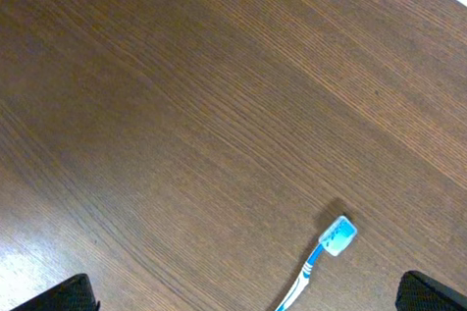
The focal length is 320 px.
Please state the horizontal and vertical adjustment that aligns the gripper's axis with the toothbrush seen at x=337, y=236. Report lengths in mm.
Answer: Shift 87 millimeters right and 120 millimeters down.
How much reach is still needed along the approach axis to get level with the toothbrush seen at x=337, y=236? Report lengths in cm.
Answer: About 19 centimeters along the axis.
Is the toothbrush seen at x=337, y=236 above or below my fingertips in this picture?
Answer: The toothbrush seen at x=337, y=236 appears above the fingertips in the picture.
